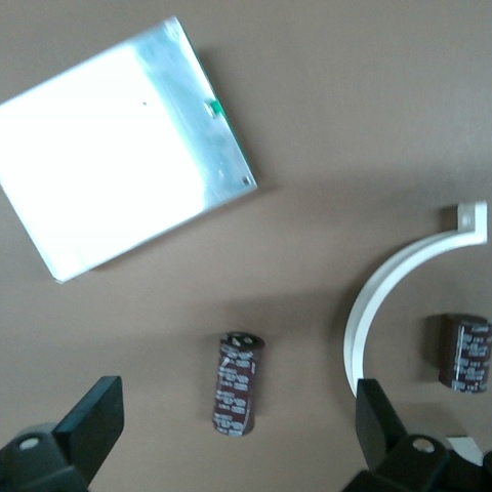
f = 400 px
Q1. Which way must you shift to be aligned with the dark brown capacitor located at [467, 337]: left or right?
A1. right

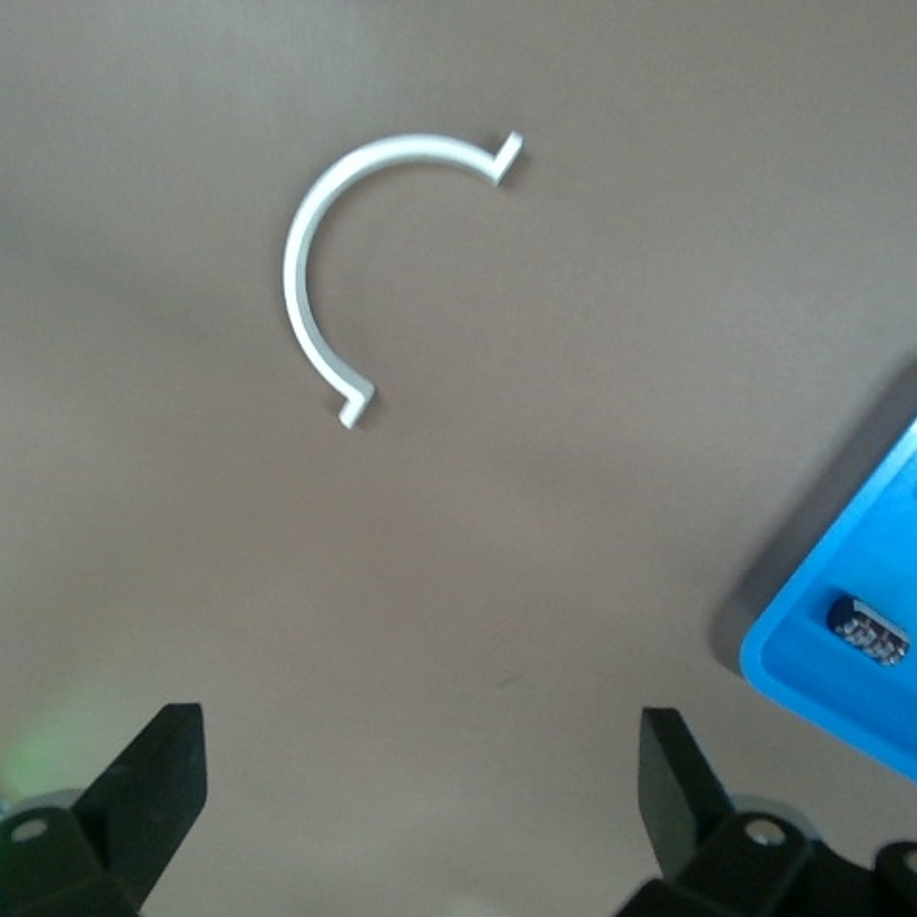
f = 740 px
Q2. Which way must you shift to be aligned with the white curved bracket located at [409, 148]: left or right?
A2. left

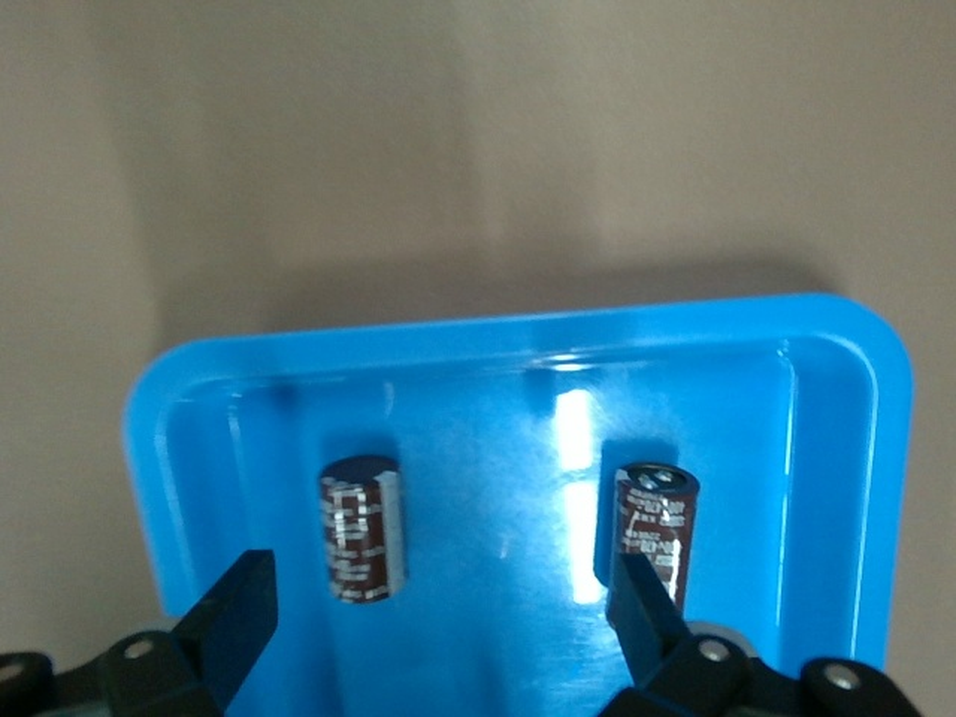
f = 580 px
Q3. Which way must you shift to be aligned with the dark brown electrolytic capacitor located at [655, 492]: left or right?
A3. right

